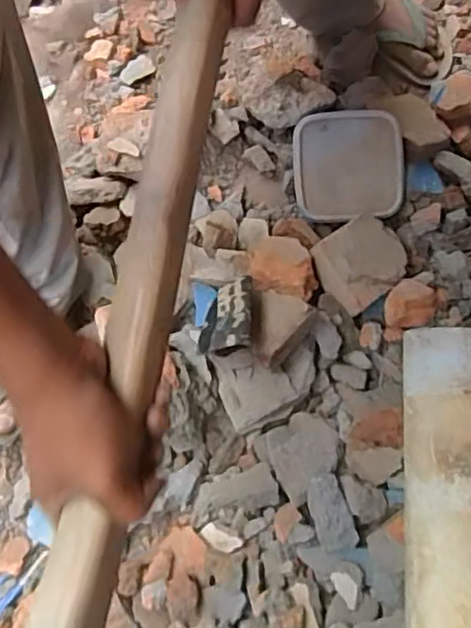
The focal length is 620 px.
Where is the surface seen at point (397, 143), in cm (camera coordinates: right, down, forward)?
(22.8, -24.1, 83.6)

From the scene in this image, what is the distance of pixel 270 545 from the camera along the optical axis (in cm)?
76.9

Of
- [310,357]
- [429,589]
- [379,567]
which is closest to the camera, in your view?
[429,589]

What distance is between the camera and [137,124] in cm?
91.9

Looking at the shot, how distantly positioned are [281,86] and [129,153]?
9.68 inches

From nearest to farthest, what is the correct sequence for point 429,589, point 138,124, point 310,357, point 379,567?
point 429,589 < point 379,567 < point 310,357 < point 138,124

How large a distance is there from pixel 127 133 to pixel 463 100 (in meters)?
0.494

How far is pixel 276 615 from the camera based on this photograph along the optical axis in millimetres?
712

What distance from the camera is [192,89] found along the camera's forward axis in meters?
0.394

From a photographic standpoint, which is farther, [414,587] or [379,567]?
[379,567]

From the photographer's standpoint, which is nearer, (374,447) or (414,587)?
(414,587)

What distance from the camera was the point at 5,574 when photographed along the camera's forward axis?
78.9 centimetres

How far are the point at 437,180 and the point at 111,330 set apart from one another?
0.643 metres

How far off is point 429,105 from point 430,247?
0.743 ft

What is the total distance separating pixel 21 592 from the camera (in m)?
0.783

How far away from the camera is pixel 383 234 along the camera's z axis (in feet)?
2.650

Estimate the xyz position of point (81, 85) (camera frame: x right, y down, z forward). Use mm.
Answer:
(-262, -394, 1041)

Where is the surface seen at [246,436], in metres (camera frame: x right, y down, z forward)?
(0.016, 0.156, 0.832)

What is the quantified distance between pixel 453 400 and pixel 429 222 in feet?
1.860

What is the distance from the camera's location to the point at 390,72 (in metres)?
0.957

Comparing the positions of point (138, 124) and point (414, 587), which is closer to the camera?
point (414, 587)

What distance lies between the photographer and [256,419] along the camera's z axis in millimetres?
811

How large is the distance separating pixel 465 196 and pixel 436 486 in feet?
1.998
